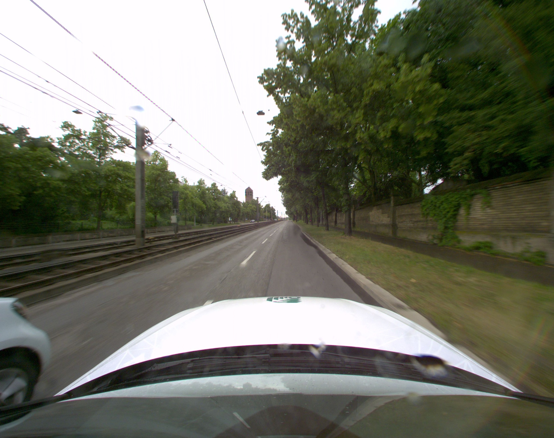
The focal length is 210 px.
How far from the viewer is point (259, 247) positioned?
10991mm

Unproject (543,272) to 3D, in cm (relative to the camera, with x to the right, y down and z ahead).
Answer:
(624, 128, 492)

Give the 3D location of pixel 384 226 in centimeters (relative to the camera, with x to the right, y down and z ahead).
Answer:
(785, 64, 1572)

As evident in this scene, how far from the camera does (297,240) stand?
1445 cm

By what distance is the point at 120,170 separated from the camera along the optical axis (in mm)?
22378

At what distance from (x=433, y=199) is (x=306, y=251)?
6529 millimetres

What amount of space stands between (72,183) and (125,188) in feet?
13.3

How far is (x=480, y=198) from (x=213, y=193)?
188 feet

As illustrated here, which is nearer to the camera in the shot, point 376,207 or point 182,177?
point 376,207

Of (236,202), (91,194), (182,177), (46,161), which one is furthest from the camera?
(236,202)

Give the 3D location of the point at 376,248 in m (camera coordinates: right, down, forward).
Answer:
(4.05, 1.28, 8.76)

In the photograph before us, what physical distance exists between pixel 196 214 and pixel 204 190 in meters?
7.45

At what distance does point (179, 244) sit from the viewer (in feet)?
41.7

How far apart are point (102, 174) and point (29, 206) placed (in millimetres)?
7885

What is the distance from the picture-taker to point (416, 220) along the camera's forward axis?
1174cm

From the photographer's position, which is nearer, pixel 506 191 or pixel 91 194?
pixel 506 191

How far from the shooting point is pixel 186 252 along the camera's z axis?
934 centimetres

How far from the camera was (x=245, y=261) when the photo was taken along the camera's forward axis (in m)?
7.54

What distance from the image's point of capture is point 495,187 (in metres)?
7.18

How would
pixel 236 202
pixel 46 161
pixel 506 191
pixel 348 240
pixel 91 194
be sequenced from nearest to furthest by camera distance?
1. pixel 506 191
2. pixel 348 240
3. pixel 46 161
4. pixel 91 194
5. pixel 236 202

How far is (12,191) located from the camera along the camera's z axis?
14023 millimetres

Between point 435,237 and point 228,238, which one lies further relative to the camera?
point 228,238

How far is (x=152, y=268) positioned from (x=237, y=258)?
9.38 ft
